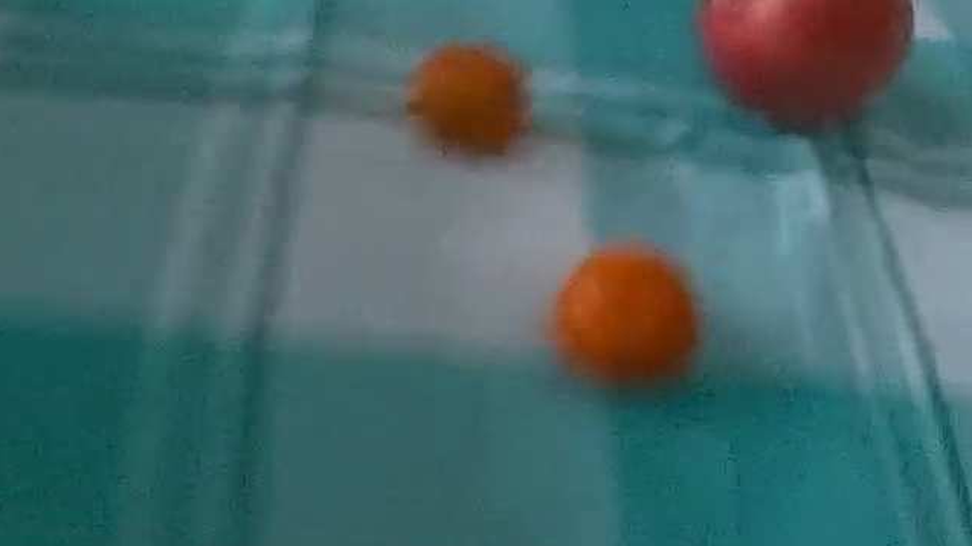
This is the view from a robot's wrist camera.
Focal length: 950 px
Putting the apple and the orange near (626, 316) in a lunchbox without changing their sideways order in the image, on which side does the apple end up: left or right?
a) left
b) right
b
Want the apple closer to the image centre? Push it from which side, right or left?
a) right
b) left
a
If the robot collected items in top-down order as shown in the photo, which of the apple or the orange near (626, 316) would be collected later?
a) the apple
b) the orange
b
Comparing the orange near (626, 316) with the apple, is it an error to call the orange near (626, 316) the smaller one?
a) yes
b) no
b
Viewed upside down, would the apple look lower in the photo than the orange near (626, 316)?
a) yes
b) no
a
